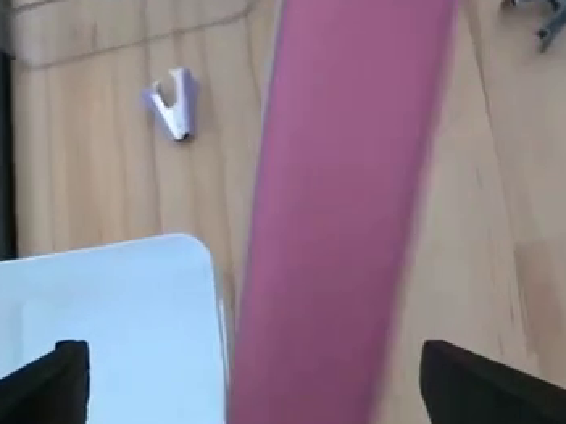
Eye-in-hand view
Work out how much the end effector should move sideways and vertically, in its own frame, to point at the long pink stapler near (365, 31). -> To line the gripper up with the long pink stapler near (365, 31) in its own frame, it should move 1.7 cm right and 6.5 cm up.
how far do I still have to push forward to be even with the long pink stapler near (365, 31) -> 0.7 cm from the fingertips.
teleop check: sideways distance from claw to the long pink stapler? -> 1.7 cm right to line up with the long pink stapler.
